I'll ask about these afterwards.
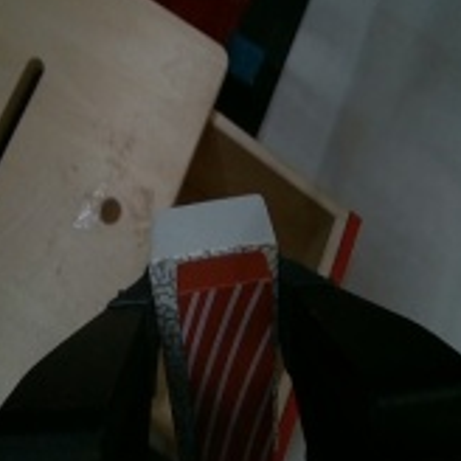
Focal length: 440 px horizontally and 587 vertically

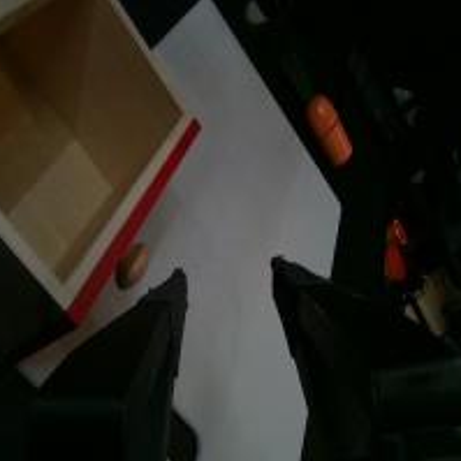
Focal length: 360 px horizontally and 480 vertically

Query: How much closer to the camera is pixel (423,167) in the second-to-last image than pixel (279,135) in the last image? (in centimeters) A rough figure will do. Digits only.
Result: 11
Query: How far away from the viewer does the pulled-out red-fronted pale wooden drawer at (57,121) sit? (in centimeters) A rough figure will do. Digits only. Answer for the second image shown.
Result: 24
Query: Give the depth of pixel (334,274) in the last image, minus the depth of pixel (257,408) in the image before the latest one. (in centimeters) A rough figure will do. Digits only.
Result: 31
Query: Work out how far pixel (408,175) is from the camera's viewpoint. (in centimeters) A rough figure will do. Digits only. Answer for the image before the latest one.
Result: 32
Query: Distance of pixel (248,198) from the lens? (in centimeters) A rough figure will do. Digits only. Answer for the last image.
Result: 37
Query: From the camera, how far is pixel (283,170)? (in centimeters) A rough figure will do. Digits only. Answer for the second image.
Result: 43
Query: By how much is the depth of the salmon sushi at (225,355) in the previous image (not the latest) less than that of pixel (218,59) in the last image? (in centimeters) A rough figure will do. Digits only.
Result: 29
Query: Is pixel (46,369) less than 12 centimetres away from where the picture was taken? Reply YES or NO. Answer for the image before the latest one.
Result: YES
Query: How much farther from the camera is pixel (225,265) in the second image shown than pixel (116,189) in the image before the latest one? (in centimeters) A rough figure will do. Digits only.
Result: 14
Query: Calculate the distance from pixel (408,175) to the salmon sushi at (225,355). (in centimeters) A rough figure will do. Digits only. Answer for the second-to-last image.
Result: 25
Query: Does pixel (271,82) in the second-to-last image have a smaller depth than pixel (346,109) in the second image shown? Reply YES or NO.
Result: YES
